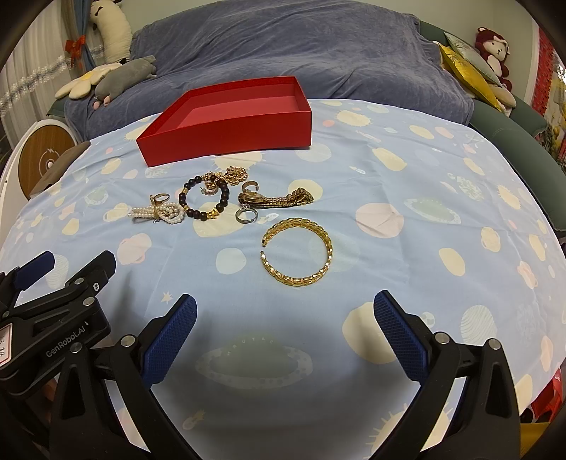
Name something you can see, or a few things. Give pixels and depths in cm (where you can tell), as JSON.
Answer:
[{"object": "gold cuff bangle", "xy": [298, 253]}, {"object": "pearl bracelet", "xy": [158, 214]}, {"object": "red monkey toy", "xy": [494, 49]}, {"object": "empty red box", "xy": [225, 132], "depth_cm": 24.5}, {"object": "dark bead bracelet", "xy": [203, 214]}, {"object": "gold watch band", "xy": [276, 201]}]

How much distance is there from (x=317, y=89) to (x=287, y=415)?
92.7 cm

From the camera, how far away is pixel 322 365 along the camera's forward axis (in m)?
0.116

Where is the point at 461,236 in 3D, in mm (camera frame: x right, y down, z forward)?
(187, 7, 173)

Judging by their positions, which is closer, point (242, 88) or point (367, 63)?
point (242, 88)

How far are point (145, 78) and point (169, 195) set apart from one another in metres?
1.322

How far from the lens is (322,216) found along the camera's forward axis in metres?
0.195

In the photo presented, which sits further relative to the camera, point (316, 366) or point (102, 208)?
point (102, 208)

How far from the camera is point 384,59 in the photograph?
80.3 centimetres

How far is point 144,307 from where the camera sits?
14.0cm

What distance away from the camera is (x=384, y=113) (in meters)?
0.370

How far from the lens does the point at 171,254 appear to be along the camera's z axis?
0.570ft

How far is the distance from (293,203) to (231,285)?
95 millimetres

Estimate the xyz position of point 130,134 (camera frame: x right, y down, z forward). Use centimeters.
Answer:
(-34.4, -21.4, 36.6)

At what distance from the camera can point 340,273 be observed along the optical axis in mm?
158

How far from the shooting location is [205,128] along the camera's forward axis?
23.7 cm

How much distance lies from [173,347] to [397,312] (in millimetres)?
102

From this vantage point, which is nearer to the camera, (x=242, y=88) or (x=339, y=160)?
(x=339, y=160)
